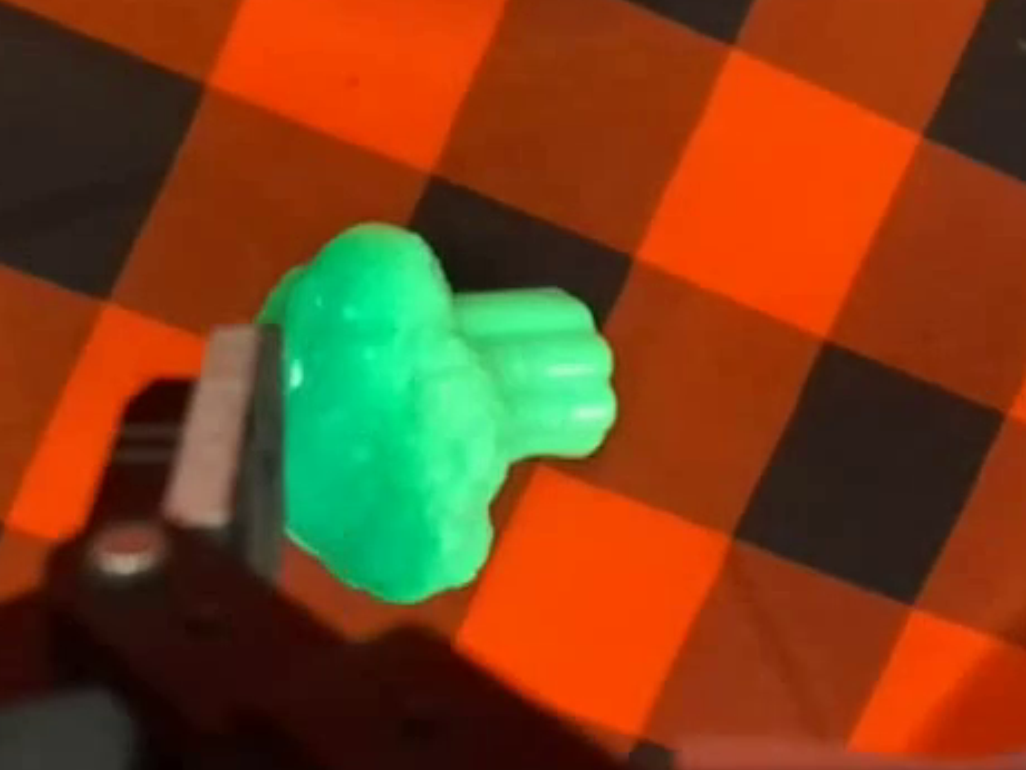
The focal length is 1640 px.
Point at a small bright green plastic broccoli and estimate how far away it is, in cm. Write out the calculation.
Location: (449, 385)
Edges: (285, 278), (501, 482)
Size in the image = √((501 − 285)² + (482 − 278)²) = 297 px
Real size ≈ 4.5 cm
Distance = focal length × real size / size in the image = 1640 × 4.5 / 297 = 24.8 cm
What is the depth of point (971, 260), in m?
0.311
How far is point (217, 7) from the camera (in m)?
0.275
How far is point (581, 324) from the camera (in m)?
0.267
